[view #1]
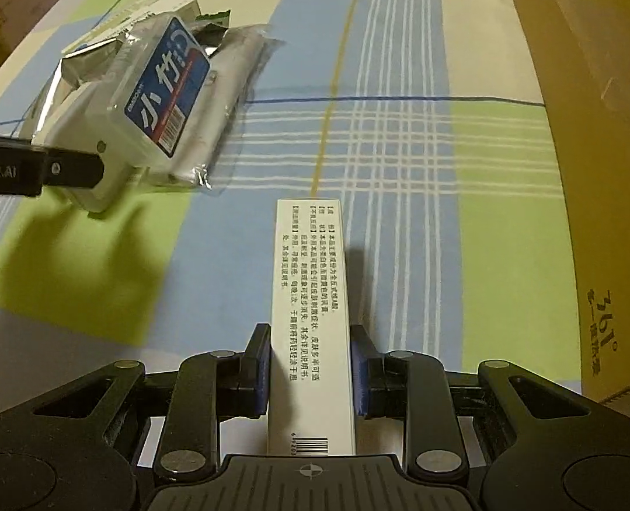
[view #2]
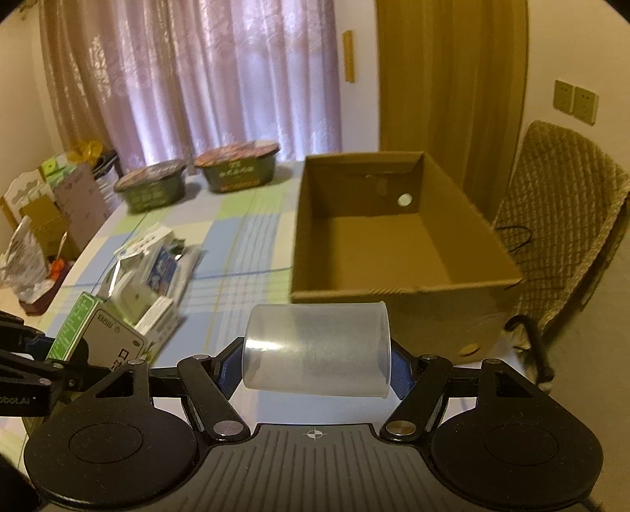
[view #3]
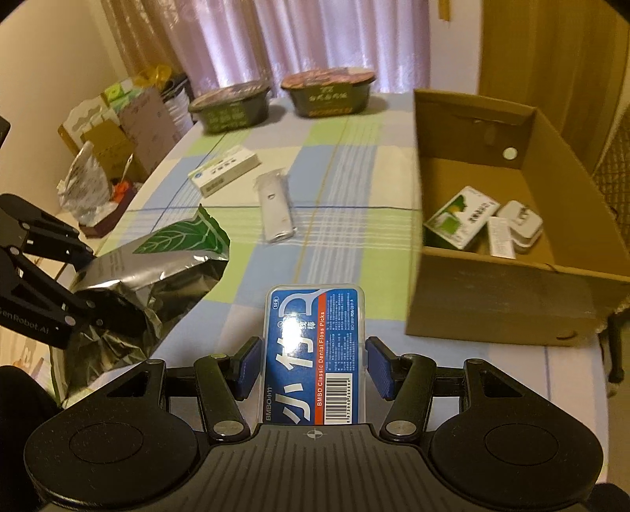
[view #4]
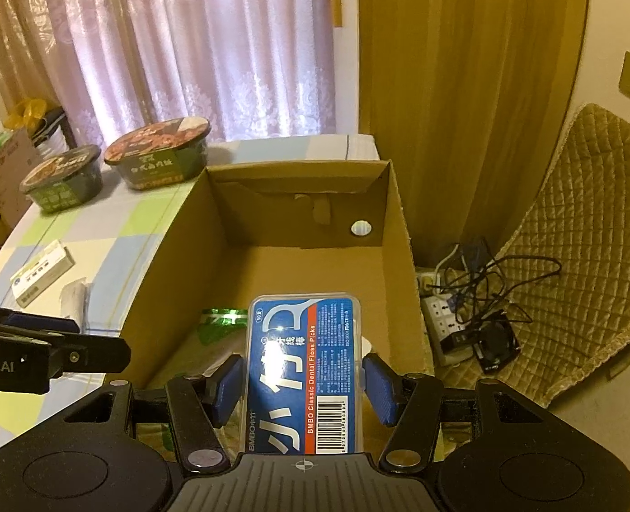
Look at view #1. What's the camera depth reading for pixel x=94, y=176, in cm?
Around 20.0 cm

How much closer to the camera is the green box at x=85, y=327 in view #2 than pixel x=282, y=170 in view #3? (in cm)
35.9 cm

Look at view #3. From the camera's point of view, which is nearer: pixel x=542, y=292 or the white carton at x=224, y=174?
Pixel x=542, y=292

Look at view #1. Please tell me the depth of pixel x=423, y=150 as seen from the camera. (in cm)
Around 23.7 cm

